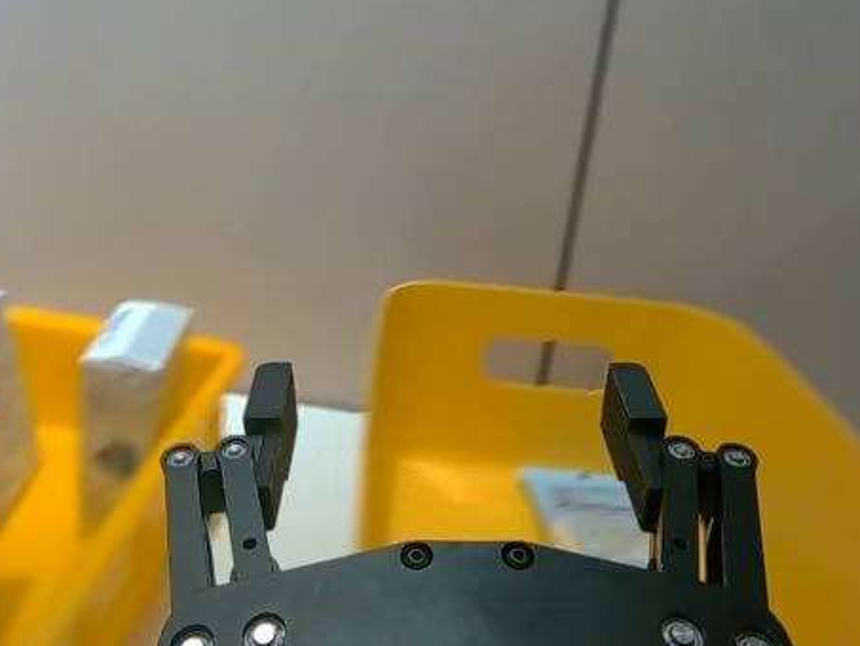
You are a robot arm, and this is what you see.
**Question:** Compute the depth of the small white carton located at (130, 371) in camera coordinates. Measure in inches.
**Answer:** It's about 12.8 inches away.

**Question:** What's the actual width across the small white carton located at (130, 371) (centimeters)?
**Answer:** Something like 3.5 centimeters.

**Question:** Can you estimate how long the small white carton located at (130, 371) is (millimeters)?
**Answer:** Best guess, 111 millimeters.

